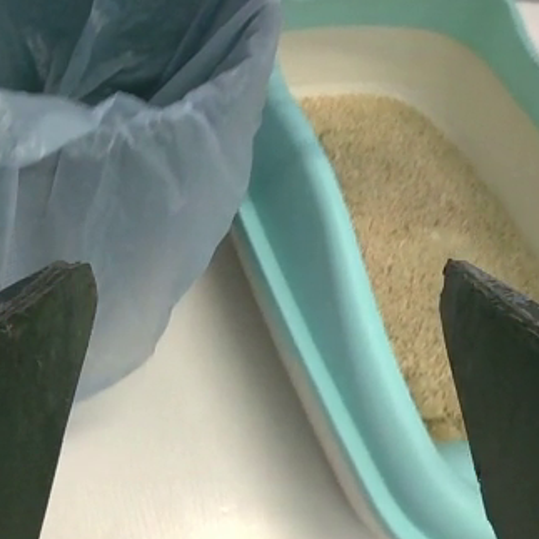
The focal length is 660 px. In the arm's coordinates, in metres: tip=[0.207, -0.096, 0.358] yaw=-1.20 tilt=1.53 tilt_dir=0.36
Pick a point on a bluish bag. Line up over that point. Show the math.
Bluish bag: pixel (4, 27)
Going straight down, the gripper lands at: (106, 532)
Gap right in the picture ~ -0.123 m
Gap up in the picture ~ 0.266 m
Picture right, in the arm's axes = (cos(yaw), sin(yaw)) = (cos(-1.20), sin(-1.20)) = (0.362, -0.932)
Picture up, in the arm's axes = (-sin(yaw), cos(yaw)) = (0.932, 0.362)
Move = gap right * picture right + gap up * picture up = -0.123 * (0.362, -0.932) + 0.266 * (0.932, 0.362) = (0.203, 0.211) m
New position = tip + move = (0.207, -0.096) + (0.203, 0.211) = (0.410, 0.115) m
Distance to move = sqrt(0.203**2 + 0.211**2) = 0.293 m
Lined up to begin with (within 0.02 m)? 0.293 >= 0.02, so no
